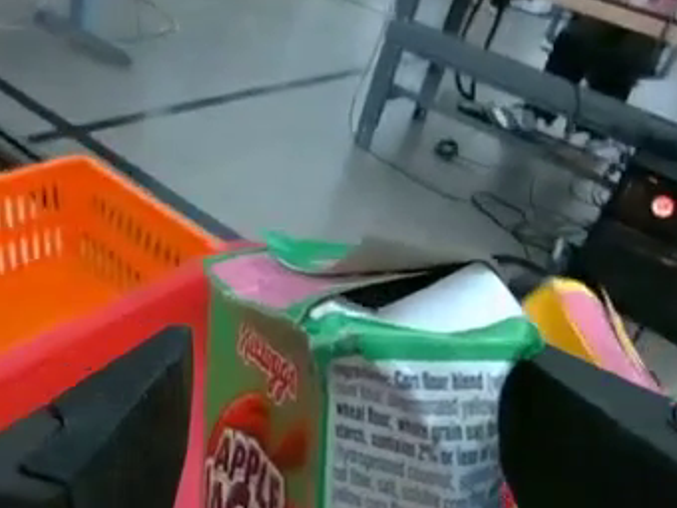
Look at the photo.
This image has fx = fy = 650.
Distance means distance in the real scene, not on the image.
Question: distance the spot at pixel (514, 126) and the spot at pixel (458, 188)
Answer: 36.7 centimeters.

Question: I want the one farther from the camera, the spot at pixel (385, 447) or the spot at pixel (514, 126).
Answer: The spot at pixel (514, 126).

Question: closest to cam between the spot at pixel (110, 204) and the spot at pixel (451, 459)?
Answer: The spot at pixel (451, 459).

